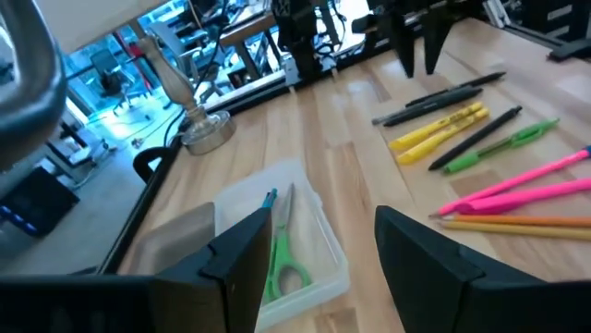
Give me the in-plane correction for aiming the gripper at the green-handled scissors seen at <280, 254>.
left by 1.2 inches, down by 5.8 inches
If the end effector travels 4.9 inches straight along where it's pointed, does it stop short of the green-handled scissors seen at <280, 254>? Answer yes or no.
yes
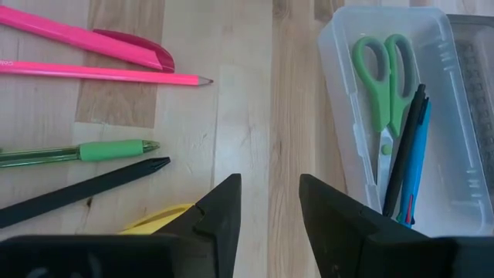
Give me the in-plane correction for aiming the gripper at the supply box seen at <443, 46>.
right by 7.0 inches, up by 2.3 inches
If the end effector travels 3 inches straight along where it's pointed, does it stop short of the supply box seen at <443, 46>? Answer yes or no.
yes
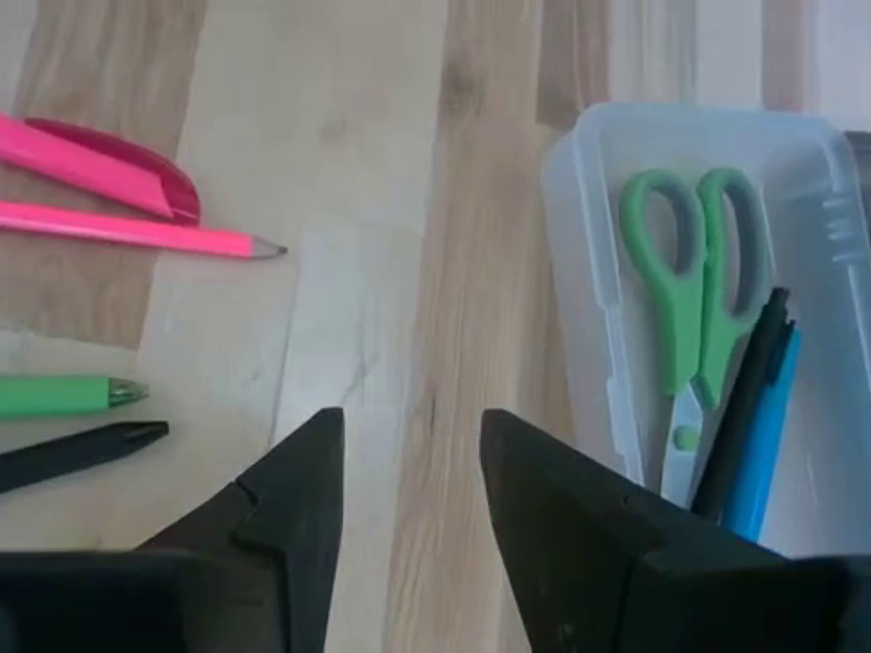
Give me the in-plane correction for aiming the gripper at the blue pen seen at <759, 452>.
right by 5.8 inches, down by 2.7 inches
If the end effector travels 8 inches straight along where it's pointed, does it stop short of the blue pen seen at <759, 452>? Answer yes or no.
no
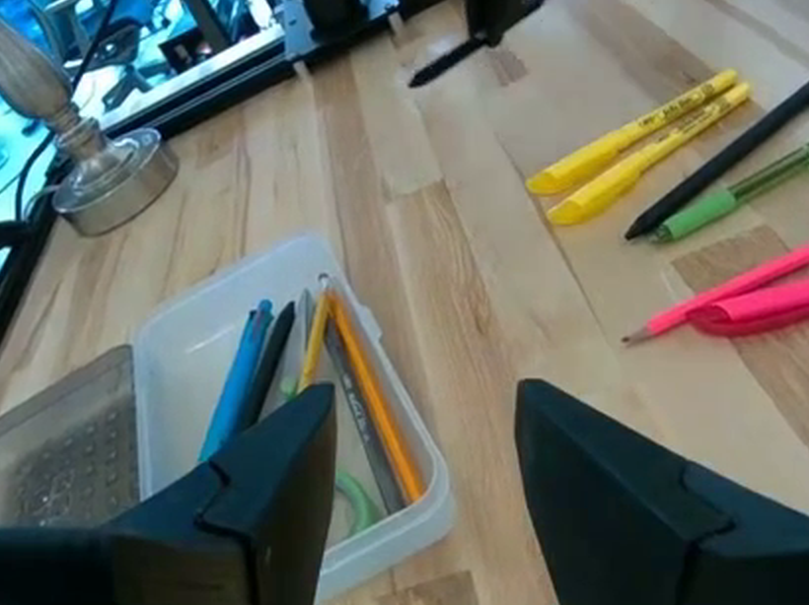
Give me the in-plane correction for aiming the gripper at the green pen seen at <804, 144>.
right by 8.2 inches, up by 0.8 inches
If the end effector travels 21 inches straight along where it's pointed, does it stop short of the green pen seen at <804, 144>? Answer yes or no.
no
